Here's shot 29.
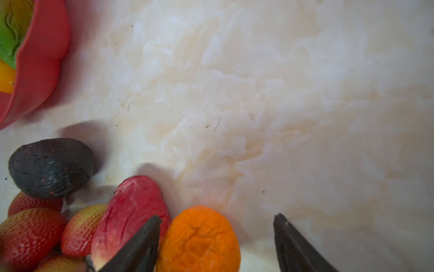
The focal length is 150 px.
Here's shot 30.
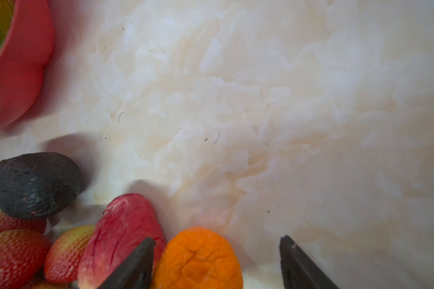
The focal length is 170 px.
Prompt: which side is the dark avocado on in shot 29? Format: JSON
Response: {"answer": "left"}

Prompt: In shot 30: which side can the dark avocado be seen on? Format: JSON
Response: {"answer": "left"}

